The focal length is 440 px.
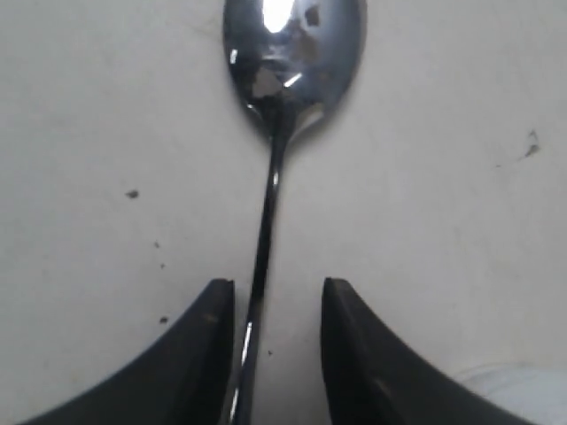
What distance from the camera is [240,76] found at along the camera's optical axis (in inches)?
4.50

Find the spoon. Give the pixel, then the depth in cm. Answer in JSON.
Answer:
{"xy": [292, 53], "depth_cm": 11.3}

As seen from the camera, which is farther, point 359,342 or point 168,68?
point 168,68

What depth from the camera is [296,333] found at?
0.461 feet

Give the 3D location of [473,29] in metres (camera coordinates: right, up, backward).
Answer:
(0.058, 0.050, -0.134)

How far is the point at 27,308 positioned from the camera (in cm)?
12.4

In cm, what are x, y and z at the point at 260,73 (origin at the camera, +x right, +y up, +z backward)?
(-0.6, 3.1, -11.4)

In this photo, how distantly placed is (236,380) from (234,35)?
4.02 inches

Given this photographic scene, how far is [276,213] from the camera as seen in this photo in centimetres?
13.3

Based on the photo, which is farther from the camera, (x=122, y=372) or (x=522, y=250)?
(x=522, y=250)

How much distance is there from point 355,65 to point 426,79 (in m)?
0.027

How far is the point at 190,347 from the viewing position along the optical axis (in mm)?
81

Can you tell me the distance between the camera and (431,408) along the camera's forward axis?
63 millimetres

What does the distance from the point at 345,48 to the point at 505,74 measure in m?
0.056

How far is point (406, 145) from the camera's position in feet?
0.446

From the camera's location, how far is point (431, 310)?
0.485 ft

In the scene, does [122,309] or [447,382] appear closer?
[447,382]

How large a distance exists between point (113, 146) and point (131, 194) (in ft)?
0.046
